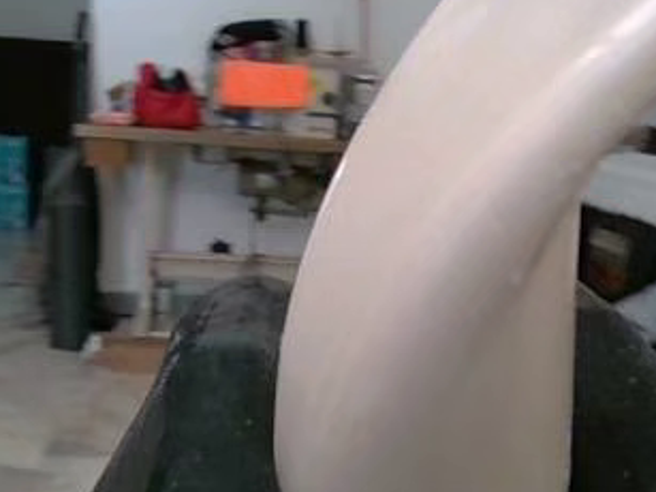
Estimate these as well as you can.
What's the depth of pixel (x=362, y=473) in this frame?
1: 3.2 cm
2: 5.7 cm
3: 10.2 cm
2
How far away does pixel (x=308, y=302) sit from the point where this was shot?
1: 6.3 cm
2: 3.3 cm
1
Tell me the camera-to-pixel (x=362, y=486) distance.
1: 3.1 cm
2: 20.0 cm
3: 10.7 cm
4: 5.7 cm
4
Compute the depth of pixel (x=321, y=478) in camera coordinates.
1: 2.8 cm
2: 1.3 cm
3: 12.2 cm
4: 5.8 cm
4
